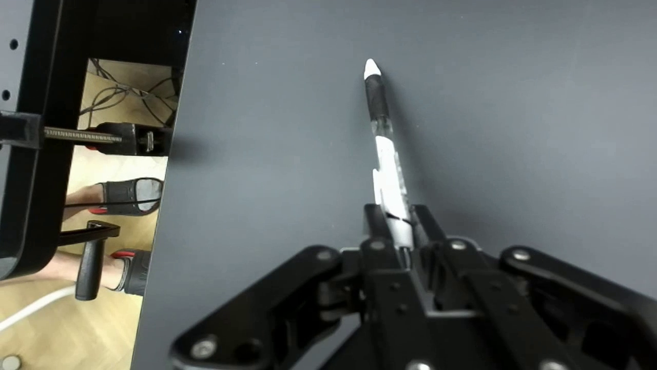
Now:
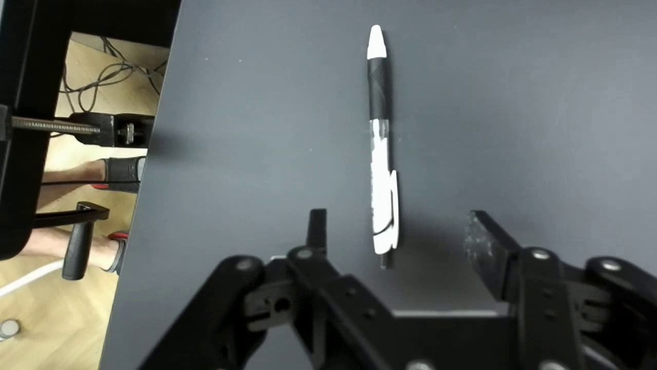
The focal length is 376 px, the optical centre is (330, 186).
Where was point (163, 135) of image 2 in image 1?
[184, 140]
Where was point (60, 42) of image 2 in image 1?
[83, 52]
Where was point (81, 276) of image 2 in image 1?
[94, 296]
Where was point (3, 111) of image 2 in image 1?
[37, 120]
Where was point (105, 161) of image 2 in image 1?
[103, 185]
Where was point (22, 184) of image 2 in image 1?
[49, 195]
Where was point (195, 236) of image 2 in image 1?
[221, 236]
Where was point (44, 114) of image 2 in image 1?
[69, 125]
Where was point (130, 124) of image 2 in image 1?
[150, 132]
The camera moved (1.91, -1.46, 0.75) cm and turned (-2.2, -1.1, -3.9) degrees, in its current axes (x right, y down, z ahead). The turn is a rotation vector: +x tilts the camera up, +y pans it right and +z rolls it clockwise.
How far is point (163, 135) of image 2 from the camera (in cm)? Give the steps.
Same point in image 1: (184, 140)
Lens distortion: small
Without the rotation = (184, 140) rotated by (2.2, 1.1, 3.9) degrees = (195, 116)
Parallax in x = 195 − 163 = 32 px
Pixels from centre = 195 − 330 = -135 px
Depth = (focal length × move right − pixels from centre × move ahead) ÷ parallax = (376 × 1.91 − (-135) × 0.75) ÷ 32 = (718.16 − (-101.25)) ÷ 32 = 819.41 ÷ 32 = 25.6 cm
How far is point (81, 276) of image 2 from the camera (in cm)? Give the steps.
Same point in image 1: (94, 296)
Lens distortion: small
Without the rotation = (94, 296) rotated by (2.2, 1.1, 3.9) degrees = (100, 264)
Parallax in x = 100 − 81 = 19 px
Pixels from centre = 100 − 330 = -230 px
Depth = (focal length × move right − pixels from centre × move ahead) ÷ parallax = (376 × 1.91 − (-230) × 0.75) ÷ 19 = (718.16 − (-172.5)) ÷ 19 = 890.66 ÷ 19 = 46.9 cm
